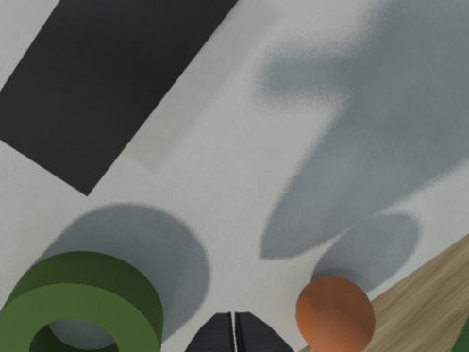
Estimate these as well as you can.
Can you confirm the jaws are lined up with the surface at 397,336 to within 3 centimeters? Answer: No
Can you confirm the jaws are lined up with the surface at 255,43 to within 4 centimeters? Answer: No
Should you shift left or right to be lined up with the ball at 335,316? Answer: Right, as far as I can tell.
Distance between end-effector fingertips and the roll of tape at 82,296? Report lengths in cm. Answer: I estimate 5.3 centimeters.
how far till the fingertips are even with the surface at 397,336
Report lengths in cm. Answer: The surface at 397,336: 1.9 centimeters.
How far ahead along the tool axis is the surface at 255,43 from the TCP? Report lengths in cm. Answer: About 1.4 centimeters.
